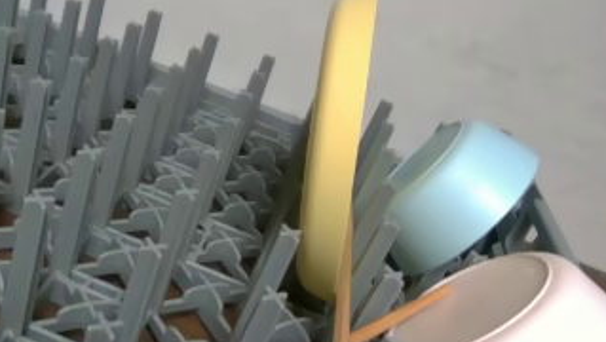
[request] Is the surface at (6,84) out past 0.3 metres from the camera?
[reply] Yep.
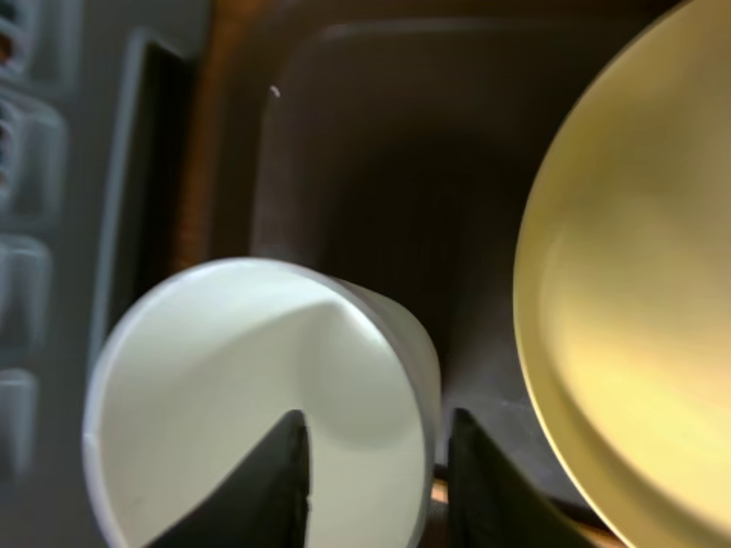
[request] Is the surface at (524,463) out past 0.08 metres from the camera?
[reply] Yep.
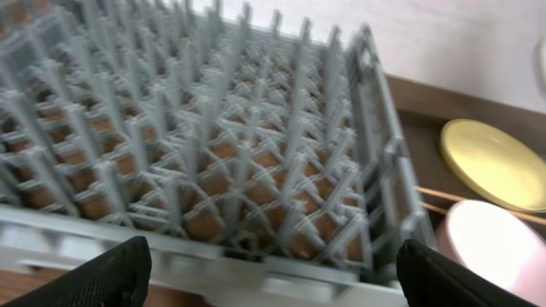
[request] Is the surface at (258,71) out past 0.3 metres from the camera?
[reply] Yep.
